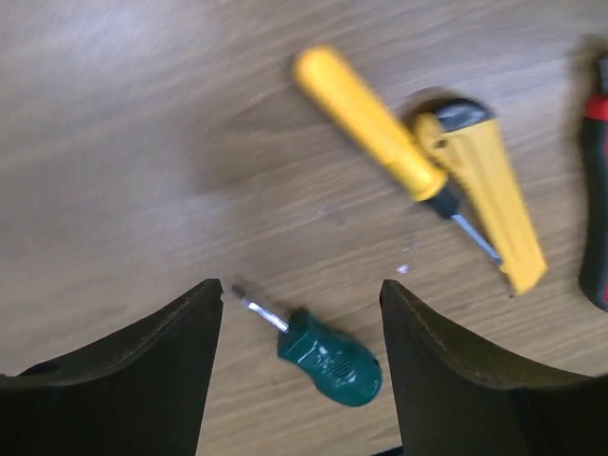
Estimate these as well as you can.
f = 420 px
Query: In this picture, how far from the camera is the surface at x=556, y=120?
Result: 19.6 cm, roughly.
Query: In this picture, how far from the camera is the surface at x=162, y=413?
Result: 9.3 cm, roughly.
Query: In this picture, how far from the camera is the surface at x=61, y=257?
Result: 19.8 cm, roughly.
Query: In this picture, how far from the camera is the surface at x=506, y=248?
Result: 21.2 cm, roughly.
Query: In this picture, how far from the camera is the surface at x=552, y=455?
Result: 4.6 cm, roughly.
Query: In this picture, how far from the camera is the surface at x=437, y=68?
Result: 17.9 cm, roughly.
